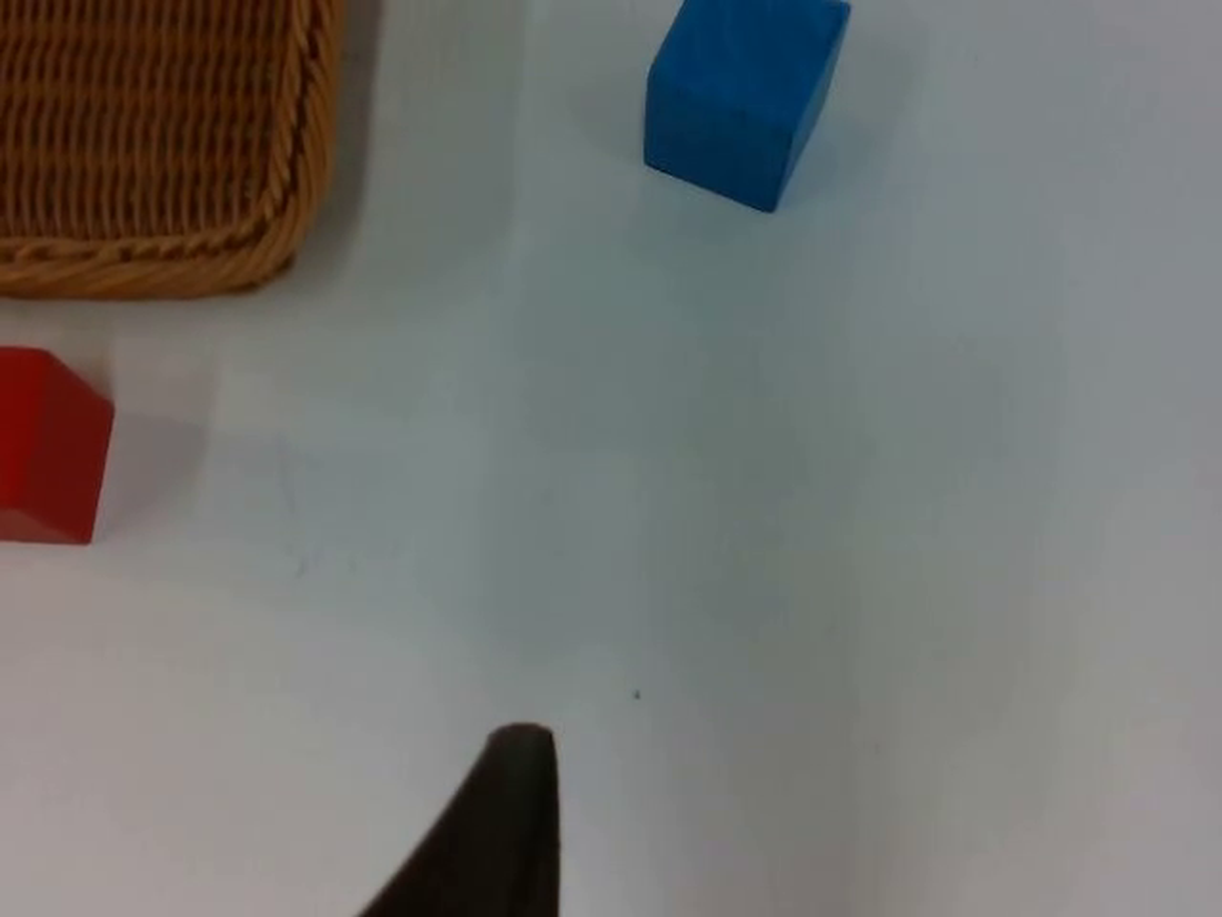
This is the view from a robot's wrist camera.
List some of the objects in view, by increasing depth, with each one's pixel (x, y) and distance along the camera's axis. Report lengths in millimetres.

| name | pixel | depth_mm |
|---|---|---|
| red cube | [56, 430] | 341 |
| blue cube | [737, 90] | 359 |
| brown wicker basket | [149, 148] | 397 |

